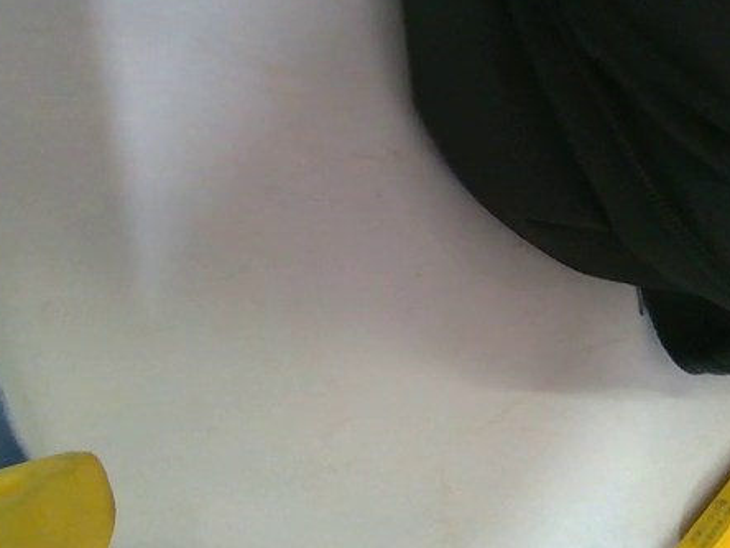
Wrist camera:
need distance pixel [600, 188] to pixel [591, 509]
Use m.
0.124 meters.
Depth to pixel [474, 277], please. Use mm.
201 millimeters.
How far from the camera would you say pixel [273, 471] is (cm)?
18.6 centimeters.
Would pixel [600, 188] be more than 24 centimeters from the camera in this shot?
No.
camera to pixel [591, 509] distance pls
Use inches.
8.7 inches.
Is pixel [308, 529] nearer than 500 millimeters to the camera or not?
Yes.
